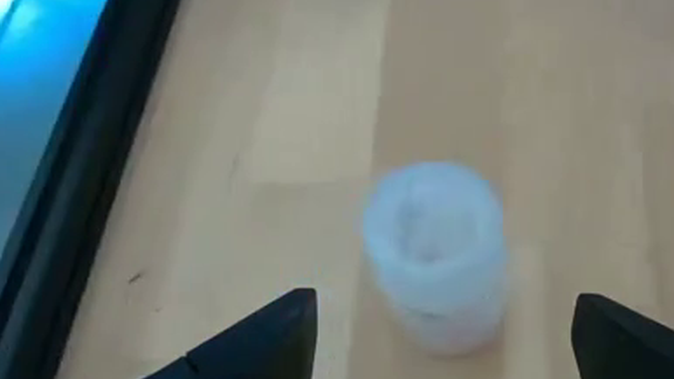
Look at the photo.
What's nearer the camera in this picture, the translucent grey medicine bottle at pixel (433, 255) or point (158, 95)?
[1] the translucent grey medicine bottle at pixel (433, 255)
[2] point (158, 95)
1
